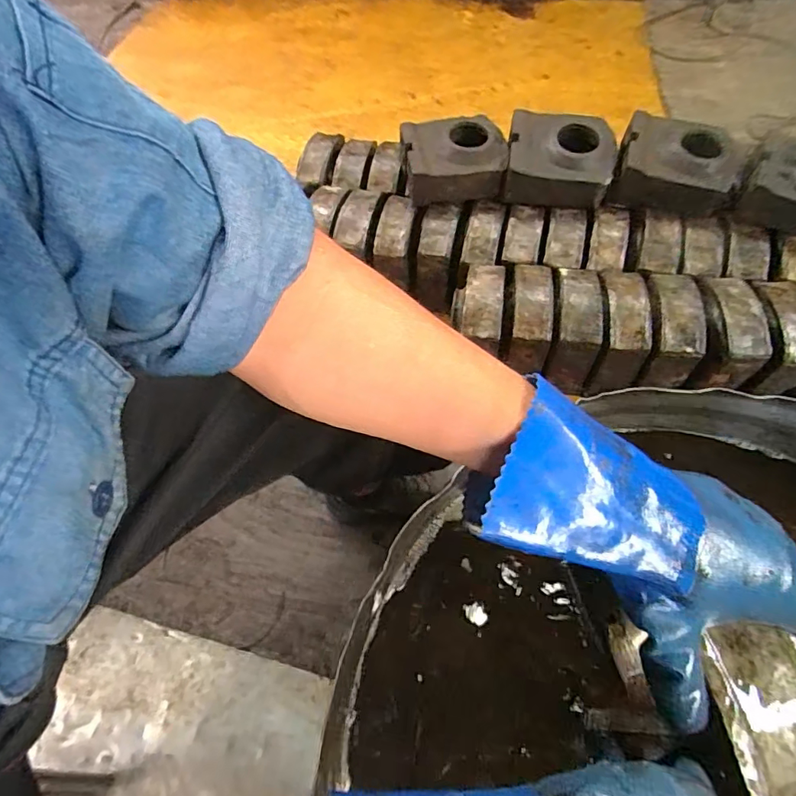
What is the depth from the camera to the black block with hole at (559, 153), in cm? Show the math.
Edge pixels: (508, 159), (616, 159)
Physical span parallel to the image plane ≈ 19.6 cm
Apparent span = 616 - 508 = 108 px
Focal length ≈ 500 px
Distance = focal length · physical span / apparent span = 500 · 19.6 / 108 = 90.7 cm
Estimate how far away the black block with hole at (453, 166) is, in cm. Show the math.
Edge pixels: (404, 161), (507, 161)
Physical span parallel to the image plane ≈ 19.5 cm
Apparent span = 507 - 404 = 103 px
Distance = focal length · physical span / apparent span = 500 · 19.5 / 103 = 94.7 cm
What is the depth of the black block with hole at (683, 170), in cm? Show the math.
Edge pixels: (619, 157), (739, 181)
Physical span parallel to the image plane ≈ 21.4 cm
Apparent span = √((739 - 619)² + (181 - 157)²) = 122 px
Distance = focal length · physical span / apparent span = 500 · 21.4 / 122 = 87.7 cm
